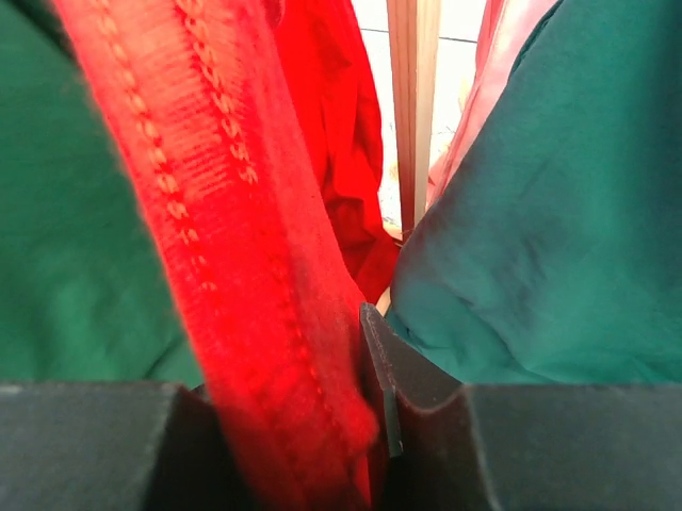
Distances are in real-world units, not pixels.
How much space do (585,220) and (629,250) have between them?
3.7 cm

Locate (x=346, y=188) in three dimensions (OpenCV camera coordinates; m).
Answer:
(0.005, -0.064, 0.376)

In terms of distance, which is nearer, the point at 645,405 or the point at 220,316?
the point at 645,405

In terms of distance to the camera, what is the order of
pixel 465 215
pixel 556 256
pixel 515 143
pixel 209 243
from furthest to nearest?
pixel 556 256, pixel 465 215, pixel 515 143, pixel 209 243

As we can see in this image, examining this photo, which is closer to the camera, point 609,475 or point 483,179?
point 609,475

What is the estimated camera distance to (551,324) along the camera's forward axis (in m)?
0.261

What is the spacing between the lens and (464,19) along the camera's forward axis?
0.528m

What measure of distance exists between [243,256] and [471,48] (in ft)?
1.909

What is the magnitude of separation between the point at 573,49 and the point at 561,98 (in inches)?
0.59

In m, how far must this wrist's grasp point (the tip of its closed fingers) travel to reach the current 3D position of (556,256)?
0.113

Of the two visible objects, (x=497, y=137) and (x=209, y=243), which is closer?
(x=209, y=243)

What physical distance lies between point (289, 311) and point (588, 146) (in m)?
0.116

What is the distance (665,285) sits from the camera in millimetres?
204

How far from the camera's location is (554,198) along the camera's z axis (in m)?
0.157

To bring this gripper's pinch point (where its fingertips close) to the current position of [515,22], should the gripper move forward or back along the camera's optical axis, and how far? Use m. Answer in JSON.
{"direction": "forward", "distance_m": 0.081}

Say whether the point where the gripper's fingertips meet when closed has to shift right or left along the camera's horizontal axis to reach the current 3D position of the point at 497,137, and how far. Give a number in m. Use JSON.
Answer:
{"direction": "right", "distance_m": 0.053}

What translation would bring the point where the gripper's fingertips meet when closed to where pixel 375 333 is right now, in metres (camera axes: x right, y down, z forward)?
(0.011, 0.001, -0.037)

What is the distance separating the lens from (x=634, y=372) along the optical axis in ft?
1.087

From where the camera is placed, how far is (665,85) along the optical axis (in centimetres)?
10.4

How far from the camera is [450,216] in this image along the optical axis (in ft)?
0.582

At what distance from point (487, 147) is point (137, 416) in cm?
13.6

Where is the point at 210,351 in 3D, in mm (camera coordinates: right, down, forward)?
(-20, 14, 63)

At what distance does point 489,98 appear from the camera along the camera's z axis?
0.270m

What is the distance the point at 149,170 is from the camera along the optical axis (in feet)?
0.200

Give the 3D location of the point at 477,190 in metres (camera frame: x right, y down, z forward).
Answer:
(0.051, -0.026, 0.157)

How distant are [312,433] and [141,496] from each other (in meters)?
0.040

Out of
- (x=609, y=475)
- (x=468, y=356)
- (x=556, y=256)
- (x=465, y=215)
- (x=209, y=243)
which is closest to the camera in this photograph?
(x=609, y=475)
